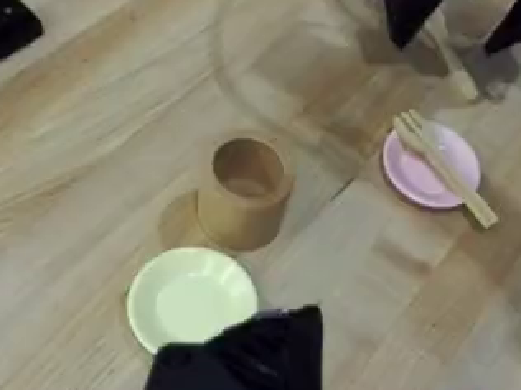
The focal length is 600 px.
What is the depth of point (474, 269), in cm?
44.6
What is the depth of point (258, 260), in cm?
40.9
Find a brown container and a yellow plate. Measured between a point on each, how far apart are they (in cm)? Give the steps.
Brown container: at (236, 175), depth ~ 40.3 cm
Yellow plate: at (192, 293), depth ~ 38.5 cm
Difference in the image plane ~ 8.3 cm
Depth difference = 40.3 - 38.5 = 1.8 cm
Distance = sqrt(difference in the image plane**2 + depth difference**2) = sqrt(8.3**2 + 1.8**2) = 8.5 cm
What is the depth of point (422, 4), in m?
0.414
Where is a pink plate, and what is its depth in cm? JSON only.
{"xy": [413, 176], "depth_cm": 46.1}
